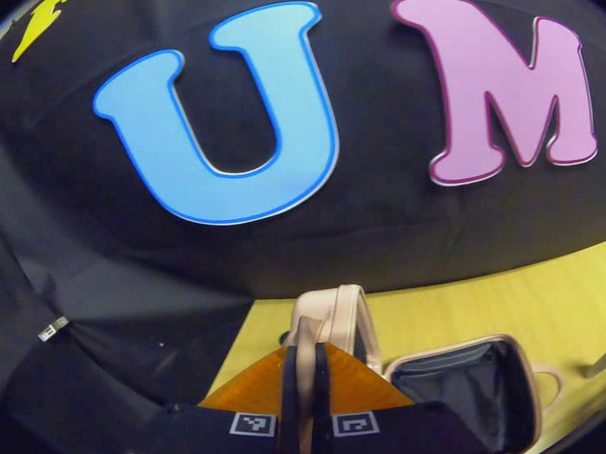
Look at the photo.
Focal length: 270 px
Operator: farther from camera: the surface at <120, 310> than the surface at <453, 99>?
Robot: yes
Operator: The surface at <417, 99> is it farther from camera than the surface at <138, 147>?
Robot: no
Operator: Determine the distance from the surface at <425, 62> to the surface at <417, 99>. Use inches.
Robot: 2.2 in
